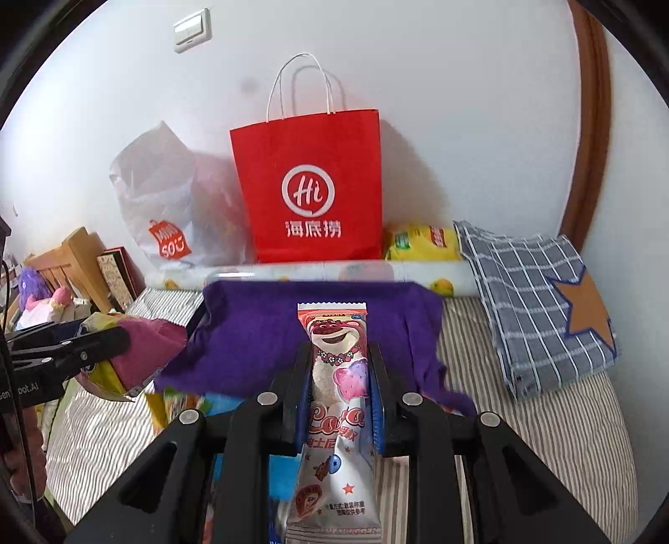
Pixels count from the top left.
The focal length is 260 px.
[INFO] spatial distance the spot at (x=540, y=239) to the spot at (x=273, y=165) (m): 0.505
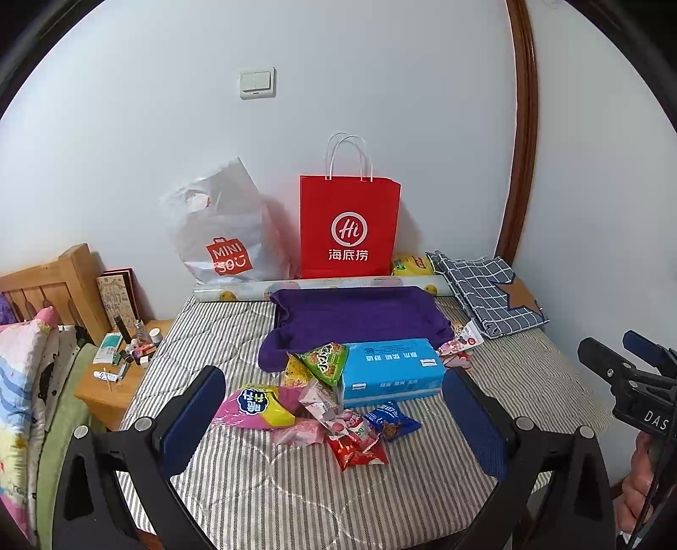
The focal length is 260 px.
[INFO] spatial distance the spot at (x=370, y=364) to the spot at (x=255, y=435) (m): 0.186
